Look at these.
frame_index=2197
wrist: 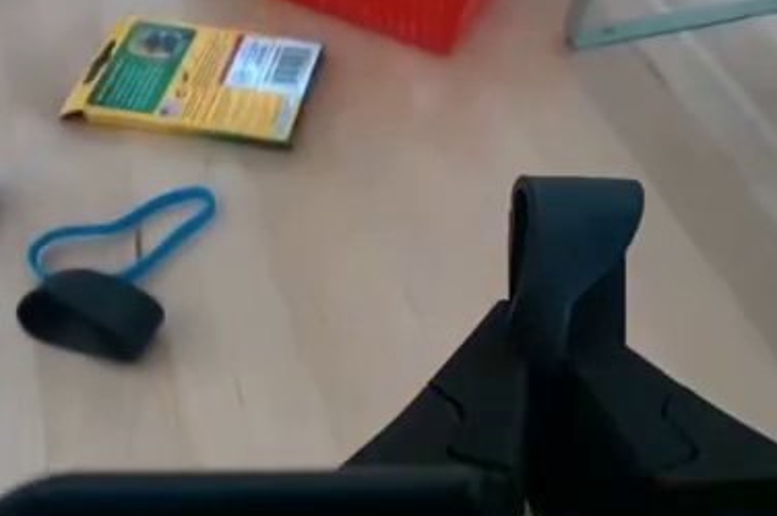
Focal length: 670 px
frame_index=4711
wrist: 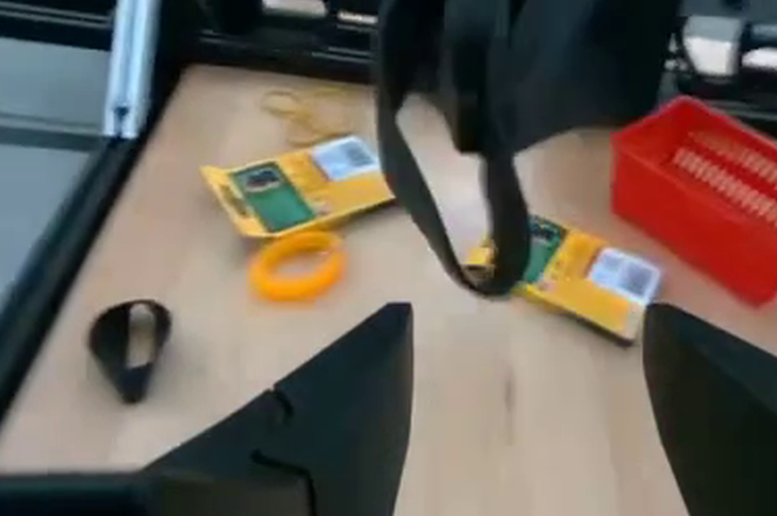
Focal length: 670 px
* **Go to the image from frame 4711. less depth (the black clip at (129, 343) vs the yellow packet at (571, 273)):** The black clip
